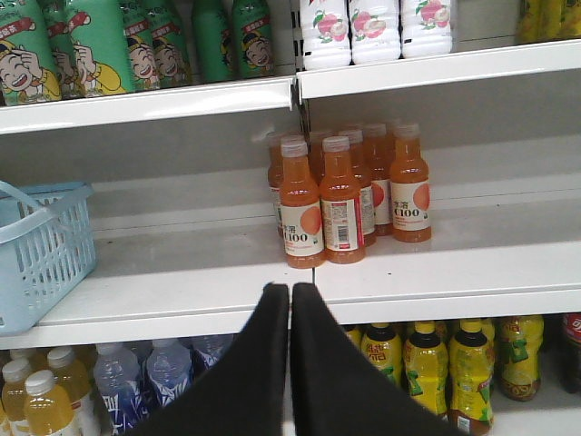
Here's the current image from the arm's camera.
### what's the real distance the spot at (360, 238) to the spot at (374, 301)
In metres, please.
Roughly 0.133 m in a straight line.

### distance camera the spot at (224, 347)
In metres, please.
Roughly 0.809 m from the viewpoint.

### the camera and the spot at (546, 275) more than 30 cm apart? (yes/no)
yes

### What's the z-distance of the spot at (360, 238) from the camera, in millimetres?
It's about 701 mm away.

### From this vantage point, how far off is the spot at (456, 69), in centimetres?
It's roughly 48.6 cm from the lens.

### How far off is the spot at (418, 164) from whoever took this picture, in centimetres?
The spot at (418, 164) sits about 72.4 cm away.

